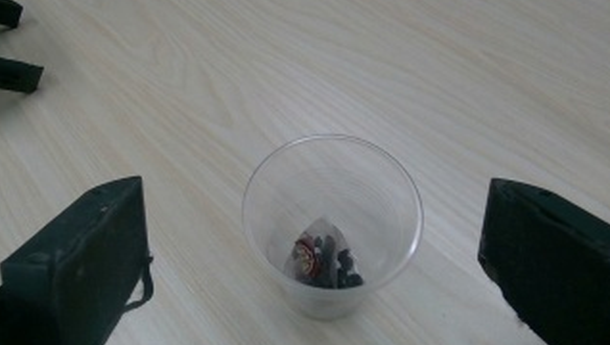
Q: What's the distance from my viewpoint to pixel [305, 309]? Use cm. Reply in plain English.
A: The range from the camera to pixel [305, 309] is 24 centimeters.
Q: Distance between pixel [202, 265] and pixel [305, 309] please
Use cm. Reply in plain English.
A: Pixel [305, 309] lies at a distance from pixel [202, 265] of about 7 centimeters.
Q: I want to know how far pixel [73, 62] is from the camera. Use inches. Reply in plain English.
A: From the viewpoint of this photo, pixel [73, 62] is 13 inches away.
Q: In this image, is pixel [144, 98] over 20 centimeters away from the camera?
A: Yes.
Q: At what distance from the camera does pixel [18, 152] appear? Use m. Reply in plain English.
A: The depth of pixel [18, 152] is 0.29 meters.
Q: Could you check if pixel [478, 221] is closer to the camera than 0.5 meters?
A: Yes.
